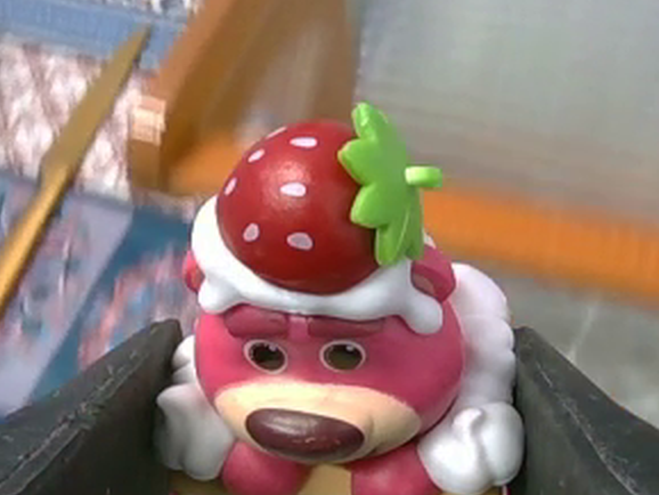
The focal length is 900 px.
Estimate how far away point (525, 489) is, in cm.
11.8
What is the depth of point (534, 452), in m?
0.113
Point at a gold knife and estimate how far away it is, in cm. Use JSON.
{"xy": [60, 167], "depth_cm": 46.7}
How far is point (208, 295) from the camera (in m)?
0.113
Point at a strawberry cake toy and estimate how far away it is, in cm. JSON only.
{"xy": [338, 423], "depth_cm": 11.2}
